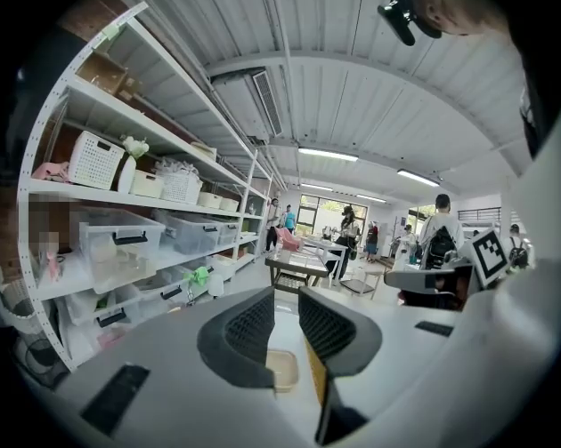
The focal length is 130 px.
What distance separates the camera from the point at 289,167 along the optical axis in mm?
4379

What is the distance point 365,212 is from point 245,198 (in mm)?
5128

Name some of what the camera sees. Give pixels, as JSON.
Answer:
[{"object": "tray", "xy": [283, 369]}]

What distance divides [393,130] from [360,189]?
9.428ft

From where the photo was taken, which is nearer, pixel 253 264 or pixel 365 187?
pixel 253 264

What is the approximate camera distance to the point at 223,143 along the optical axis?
4.808 ft

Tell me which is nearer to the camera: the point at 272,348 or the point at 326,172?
the point at 272,348

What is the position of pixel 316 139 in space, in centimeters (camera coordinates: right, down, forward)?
(76.0, -181.7, 252.2)

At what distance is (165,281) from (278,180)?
4.574 meters

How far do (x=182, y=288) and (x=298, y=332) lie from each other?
36.82 inches

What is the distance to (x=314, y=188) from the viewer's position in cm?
498.6

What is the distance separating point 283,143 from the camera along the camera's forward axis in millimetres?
2752

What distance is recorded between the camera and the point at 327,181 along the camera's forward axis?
438.1 cm

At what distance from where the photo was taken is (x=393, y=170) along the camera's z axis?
238.4 centimetres

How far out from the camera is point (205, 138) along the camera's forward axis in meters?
1.355

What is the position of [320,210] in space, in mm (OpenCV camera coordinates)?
(1541, -539, 5076)

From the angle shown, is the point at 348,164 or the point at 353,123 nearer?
the point at 353,123

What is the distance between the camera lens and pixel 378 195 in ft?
13.963
